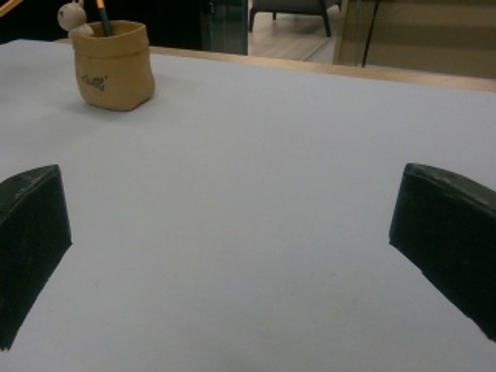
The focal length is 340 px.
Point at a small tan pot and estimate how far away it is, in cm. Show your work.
Location: (115, 81)
Opposite edges: (110, 37), (119, 109)
Apparent size = sqrt((119 - 110)^2 + (109 - 37)^2) = 73 px
Physical size ≈ 7.2 cm
Distance from the camera = focal length * physical size / apparent size = 340 * 7.2 / 73 = 33.5 cm
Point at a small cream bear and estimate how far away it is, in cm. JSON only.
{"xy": [72, 19], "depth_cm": 32.8}
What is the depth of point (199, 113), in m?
0.35
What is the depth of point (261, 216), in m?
0.22
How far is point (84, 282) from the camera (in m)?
0.19
